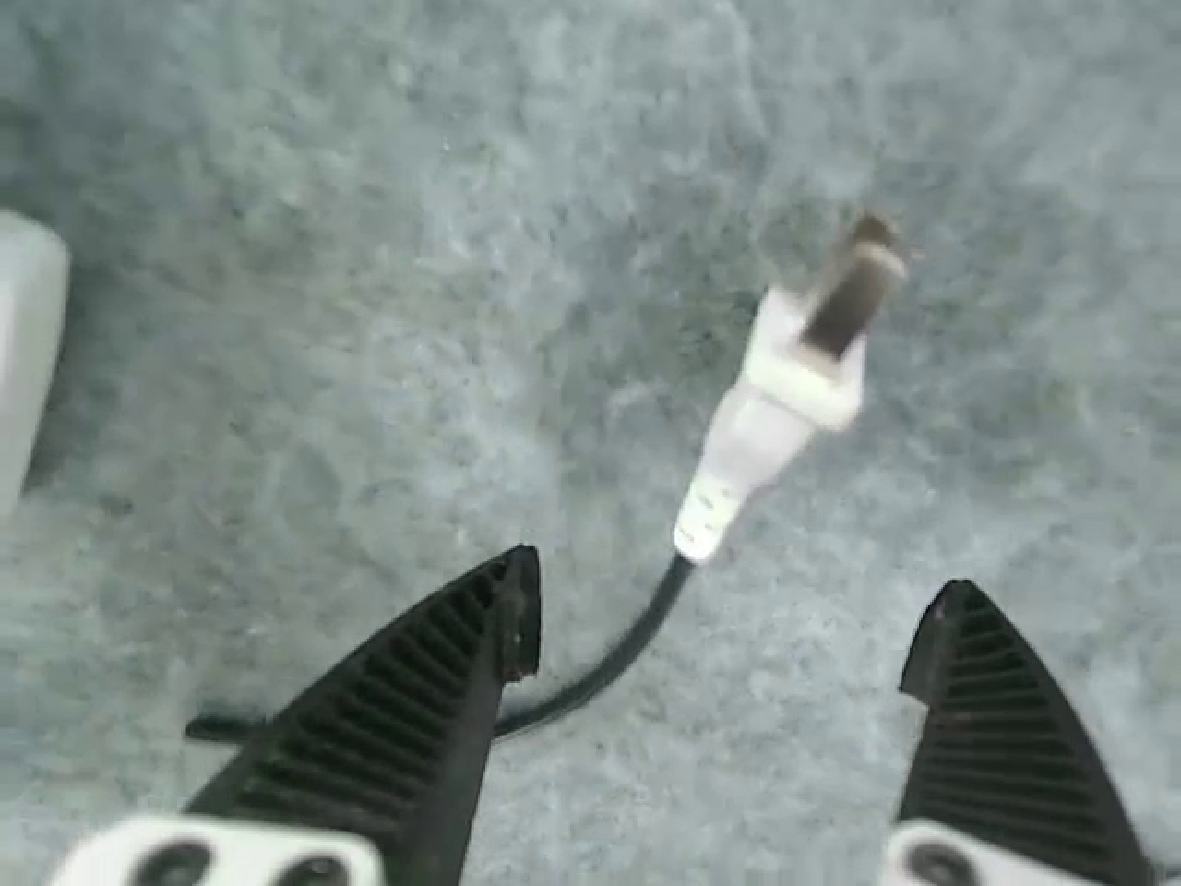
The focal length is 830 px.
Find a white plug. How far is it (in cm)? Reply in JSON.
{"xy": [798, 388], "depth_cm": 9.9}
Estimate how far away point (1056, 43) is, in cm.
9.7
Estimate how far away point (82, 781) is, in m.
0.173
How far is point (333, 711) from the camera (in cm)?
9.2
